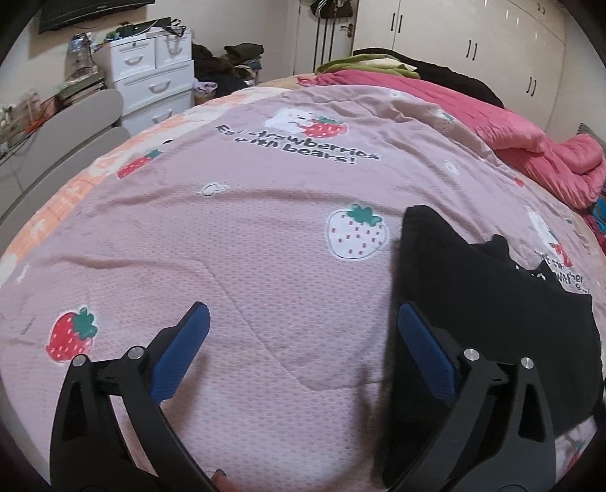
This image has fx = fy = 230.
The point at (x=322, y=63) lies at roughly 2.335 meters from the camera.
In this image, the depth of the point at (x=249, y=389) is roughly 0.116 meters.
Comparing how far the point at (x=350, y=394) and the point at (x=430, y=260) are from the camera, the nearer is the point at (x=350, y=394).
